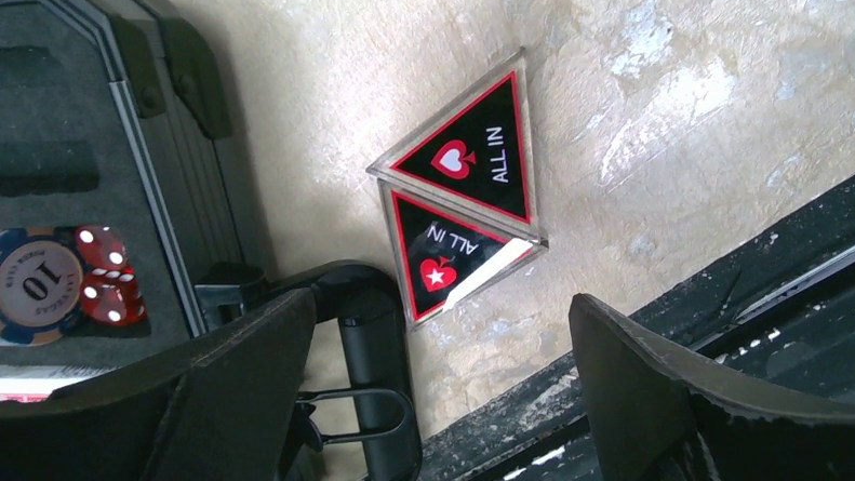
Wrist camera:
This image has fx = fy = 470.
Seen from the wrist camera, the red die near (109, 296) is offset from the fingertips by 11.3 cm to the left.
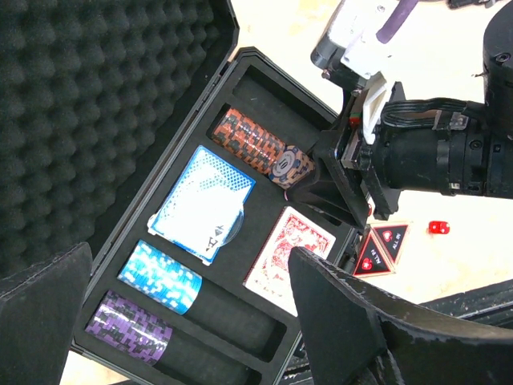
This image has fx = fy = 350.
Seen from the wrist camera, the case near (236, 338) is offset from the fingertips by 3.8 cm to the right.
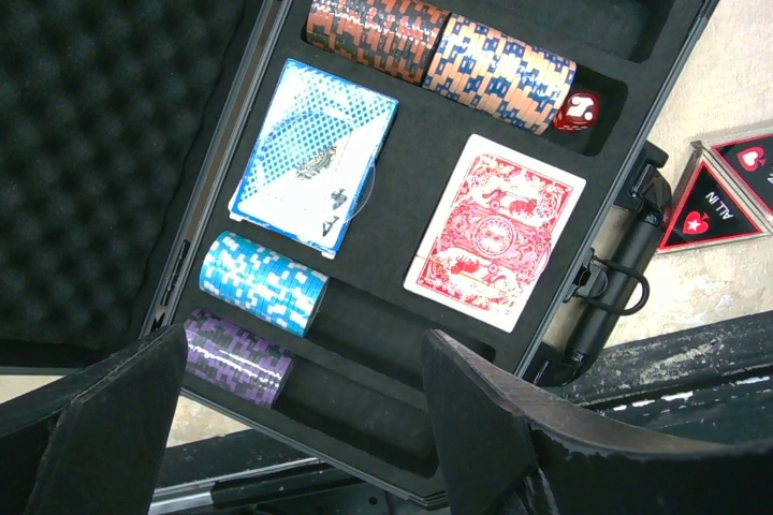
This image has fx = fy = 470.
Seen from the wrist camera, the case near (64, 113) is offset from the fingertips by 12.5 cm to the left.
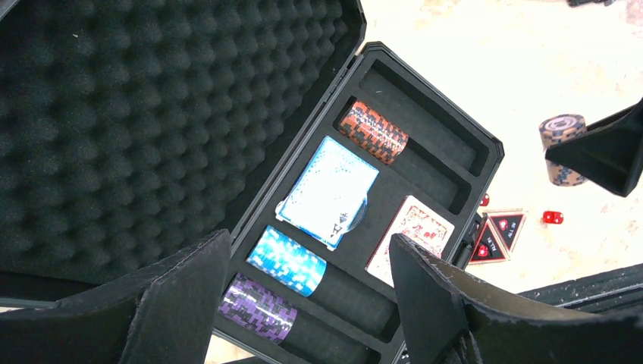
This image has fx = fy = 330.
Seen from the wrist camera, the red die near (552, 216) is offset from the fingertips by 32.6 cm to the right.
